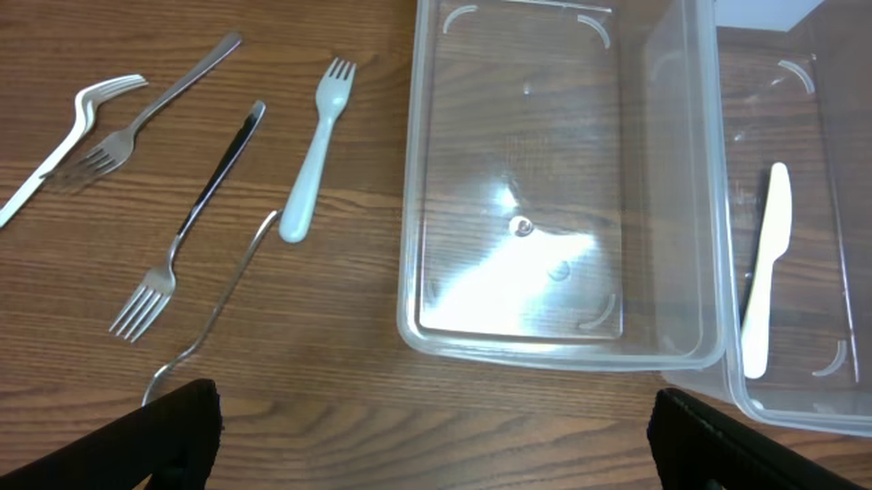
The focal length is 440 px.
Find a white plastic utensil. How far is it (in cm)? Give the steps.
Location: (780, 199)
Edges: (748, 377), (786, 167)
Size in the image = sqrt((786 - 748)**2 + (377 - 167)**2) = 213 px
Physical size ~ 17.9 cm
Depth = focal length * physical size / size in the image = 440 * 17.9 / 213 = 37.0 cm
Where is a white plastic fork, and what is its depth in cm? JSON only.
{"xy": [334, 87], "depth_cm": 35.9}
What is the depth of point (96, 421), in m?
0.305
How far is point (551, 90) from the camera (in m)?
0.377
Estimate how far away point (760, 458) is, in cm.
6.5
